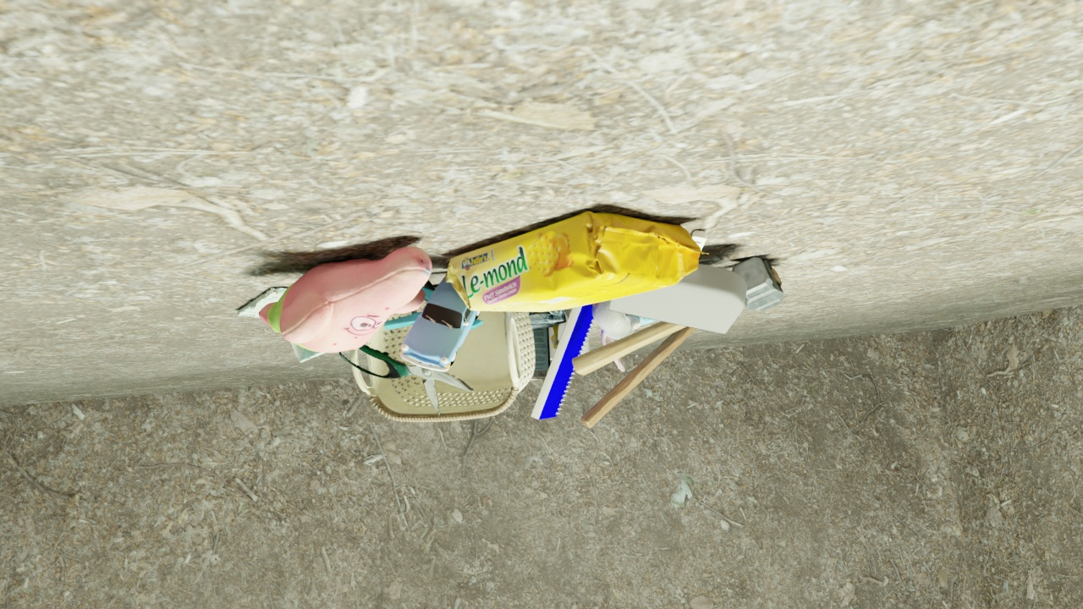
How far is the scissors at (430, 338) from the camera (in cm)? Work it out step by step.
Edges: (353, 368), (454, 289)
Physical size across the view ≈ 16.7 cm
Apparent size = √((454 − 353)² + (368 − 289)²) = 128 px
Focal length ≈ 780 px
Distance from the camera = focal length × physical size ÷ apparent size = 780 × 16.7 ÷ 128 = 101.8 cm
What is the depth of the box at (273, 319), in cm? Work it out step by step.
Edges: (263, 290), (302, 362)
Physical size across the view ≈ 11.1 cm
Apparent size = √((302 − 263)² + (362 − 290)²) = 82 px
Distance from the camera = focal length × physical size ÷ apparent size = 780 × 11.1 ÷ 82 = 105.6 cm
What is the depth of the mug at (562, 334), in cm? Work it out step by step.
Edges: (581, 307), (552, 362)
Physical size across the view ≈ 11.4 cm
Apparent size = √((581 − 552)² + (362 − 307)²) = 62 px
Distance from the camera = focal length × physical size ÷ apparent size = 780 × 11.4 ÷ 62 = 143.4 cm
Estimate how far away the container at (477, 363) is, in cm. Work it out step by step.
Edges: (354, 379), (536, 362)
Physical size across the view ≈ 25.8 cm
Apparent size = √((536 − 354)² + (379 − 362)²) = 183 px
Distance from the camera = focal length × physical size ÷ apparent size = 780 × 25.8 ÷ 183 = 110.0 cm
